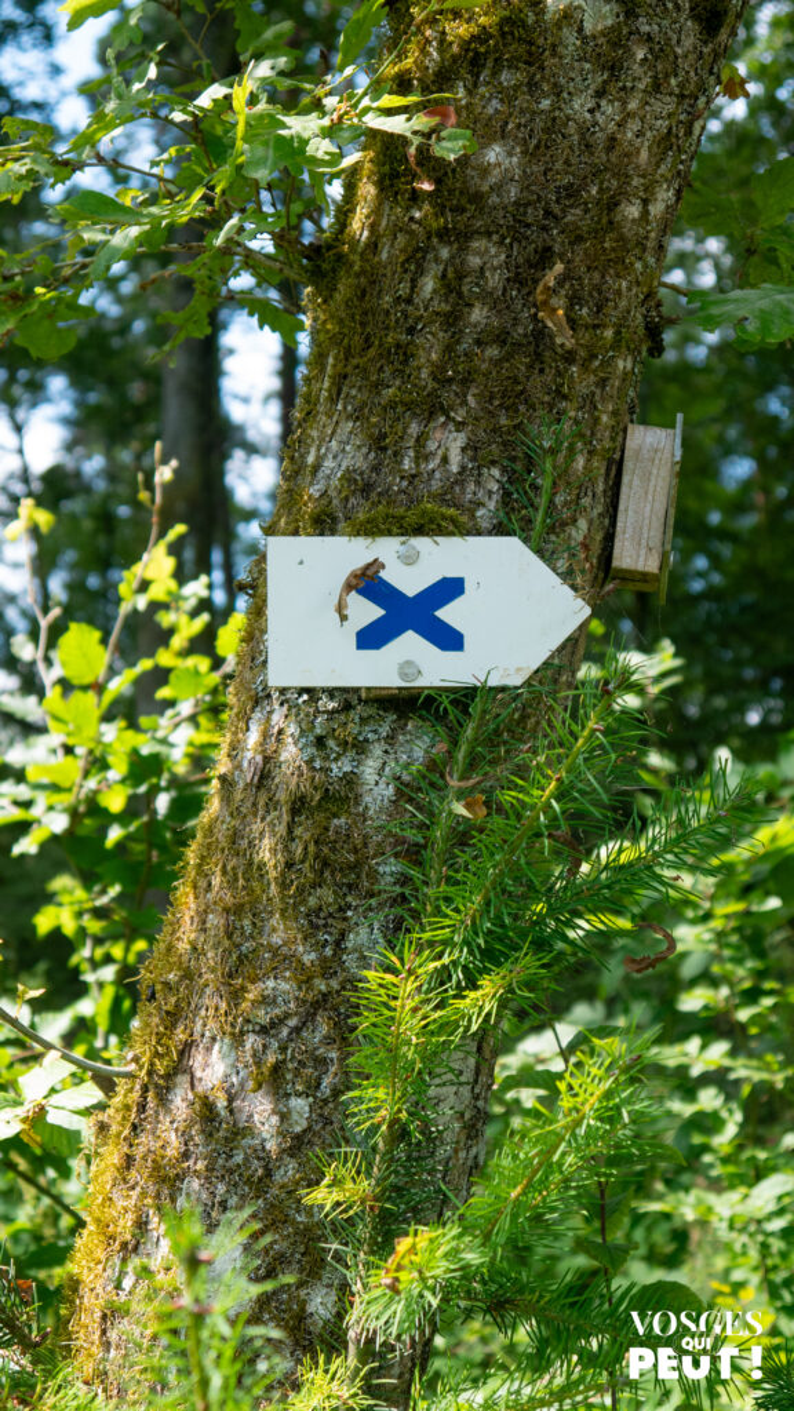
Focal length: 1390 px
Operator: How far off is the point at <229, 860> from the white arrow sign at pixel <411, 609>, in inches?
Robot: 6.3 in
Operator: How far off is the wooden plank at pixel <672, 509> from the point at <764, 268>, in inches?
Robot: 11.5 in
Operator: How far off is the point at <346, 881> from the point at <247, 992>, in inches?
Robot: 2.9 in
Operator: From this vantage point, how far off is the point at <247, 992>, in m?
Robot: 0.697 m
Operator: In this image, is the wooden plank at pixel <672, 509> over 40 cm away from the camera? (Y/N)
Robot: Y
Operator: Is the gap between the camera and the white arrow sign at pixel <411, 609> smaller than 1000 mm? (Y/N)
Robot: Y
